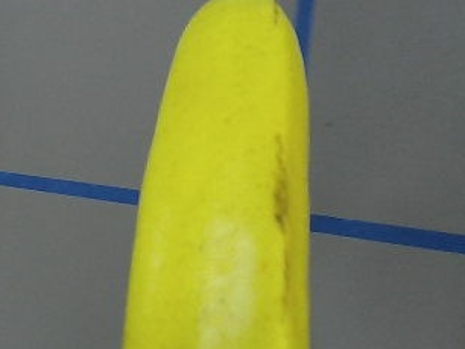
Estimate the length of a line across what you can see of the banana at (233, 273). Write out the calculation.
Physical size ≈ 3.7 cm
Edge pixels: (131, 273), (307, 273)
Size in pixels = 307 - 131 = 176 px
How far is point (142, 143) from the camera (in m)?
0.453
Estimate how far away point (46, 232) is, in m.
0.483
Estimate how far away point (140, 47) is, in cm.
45.6
